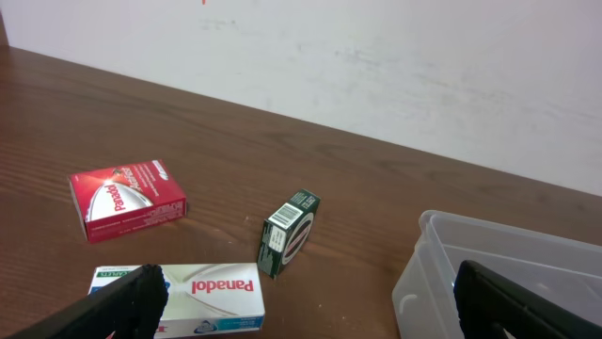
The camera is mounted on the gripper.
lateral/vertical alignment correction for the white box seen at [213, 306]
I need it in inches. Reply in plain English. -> Move the gripper 3 inches left and 5 inches down.
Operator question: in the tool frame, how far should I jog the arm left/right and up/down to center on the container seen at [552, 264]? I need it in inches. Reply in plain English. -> To line the gripper up with the container seen at [552, 264] in its own frame, it should move 9 inches right and 5 inches down.
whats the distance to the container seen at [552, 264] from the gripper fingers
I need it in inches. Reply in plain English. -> 12 inches, roughly.
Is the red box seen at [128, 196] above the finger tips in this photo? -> Yes.
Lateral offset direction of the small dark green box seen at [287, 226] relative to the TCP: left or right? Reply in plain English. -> It's left for the small dark green box seen at [287, 226].
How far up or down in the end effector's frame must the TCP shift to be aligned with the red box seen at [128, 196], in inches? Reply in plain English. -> For the arm to point straight at the red box seen at [128, 196], its up/down shift in the end effector's frame is 3 inches down.
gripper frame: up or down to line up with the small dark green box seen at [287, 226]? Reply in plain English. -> For pointing at the small dark green box seen at [287, 226], the required vertical shift in the gripper's own frame is down.
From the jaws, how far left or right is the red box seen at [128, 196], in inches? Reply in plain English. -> My estimate is 7 inches left.
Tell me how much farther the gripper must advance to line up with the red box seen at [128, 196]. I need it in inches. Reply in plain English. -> The red box seen at [128, 196] is 7 inches ahead.
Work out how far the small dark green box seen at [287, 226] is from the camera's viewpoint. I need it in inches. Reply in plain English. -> It's about 10 inches away.
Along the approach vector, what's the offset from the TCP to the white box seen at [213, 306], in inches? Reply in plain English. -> 3 inches from the fingertips.
